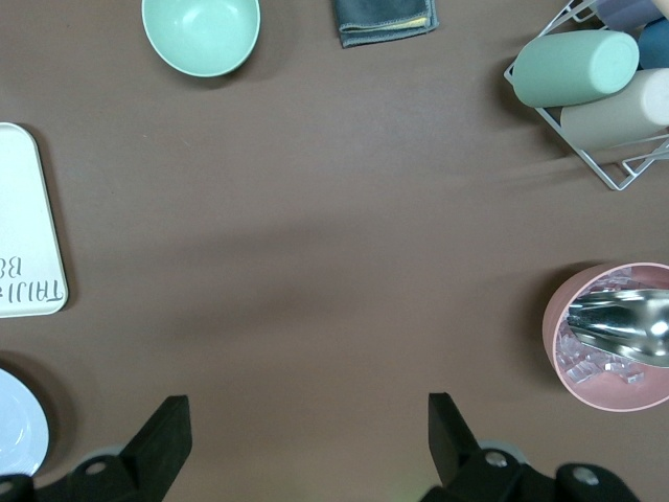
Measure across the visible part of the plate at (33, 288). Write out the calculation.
True span ≈ 24.7 cm
Edge pixels: (33, 140), (33, 315)
Apparent span = 315 - 140 = 175 px
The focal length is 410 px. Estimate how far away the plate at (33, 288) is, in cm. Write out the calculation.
Distance from the camera = focal length × true span / apparent span = 410 × 24.7 / 175 = 57.9 cm
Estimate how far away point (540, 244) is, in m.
0.563
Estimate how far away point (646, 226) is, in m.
0.557
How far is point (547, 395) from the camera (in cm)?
60.8
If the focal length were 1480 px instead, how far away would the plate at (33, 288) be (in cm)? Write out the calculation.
Distance from the camera = focal length × true span / apparent span = 1480 × 24.7 / 175 = 208.9 cm
